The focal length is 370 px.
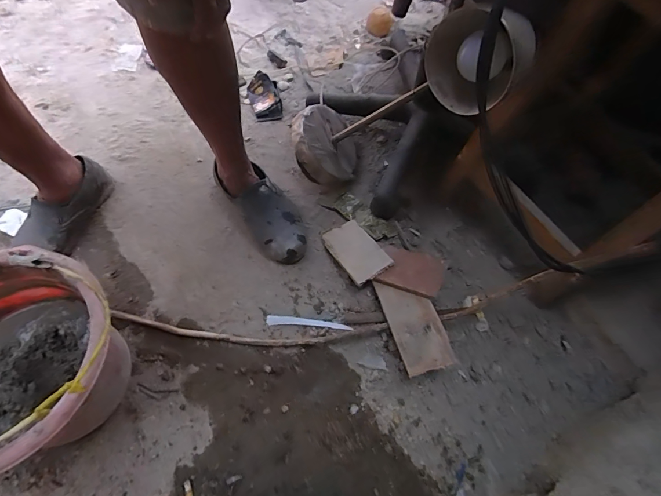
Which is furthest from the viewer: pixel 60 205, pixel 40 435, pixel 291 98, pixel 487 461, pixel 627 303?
pixel 291 98

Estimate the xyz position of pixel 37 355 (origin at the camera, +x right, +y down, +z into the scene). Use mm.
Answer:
(-422, 155, 538)

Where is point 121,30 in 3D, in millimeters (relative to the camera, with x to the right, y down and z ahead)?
(-559, -582, 998)

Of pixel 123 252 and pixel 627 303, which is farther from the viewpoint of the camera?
pixel 123 252

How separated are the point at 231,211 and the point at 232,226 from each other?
0.04 m

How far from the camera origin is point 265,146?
85.8 cm

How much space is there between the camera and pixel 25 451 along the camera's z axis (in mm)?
395

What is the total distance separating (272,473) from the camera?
555 mm

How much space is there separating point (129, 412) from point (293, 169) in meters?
0.55

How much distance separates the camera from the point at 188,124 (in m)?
0.87

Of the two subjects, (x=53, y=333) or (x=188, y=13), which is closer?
(x=188, y=13)

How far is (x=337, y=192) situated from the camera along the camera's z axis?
79.3cm

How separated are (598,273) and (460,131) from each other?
15.67 inches

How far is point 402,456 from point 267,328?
0.976ft

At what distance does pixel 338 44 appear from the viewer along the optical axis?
3.302ft

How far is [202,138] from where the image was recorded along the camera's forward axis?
2.809ft

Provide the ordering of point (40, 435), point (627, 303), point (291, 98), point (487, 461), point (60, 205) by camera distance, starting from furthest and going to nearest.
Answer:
point (291, 98) > point (60, 205) > point (627, 303) > point (487, 461) > point (40, 435)

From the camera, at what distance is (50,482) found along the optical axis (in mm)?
539

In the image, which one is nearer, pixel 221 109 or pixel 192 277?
pixel 221 109

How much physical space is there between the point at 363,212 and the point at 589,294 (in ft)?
1.38

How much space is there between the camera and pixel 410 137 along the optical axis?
761 millimetres

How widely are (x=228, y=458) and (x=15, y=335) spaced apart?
35.9 centimetres

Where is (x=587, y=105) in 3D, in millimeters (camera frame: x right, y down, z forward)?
(493, -275, 717)
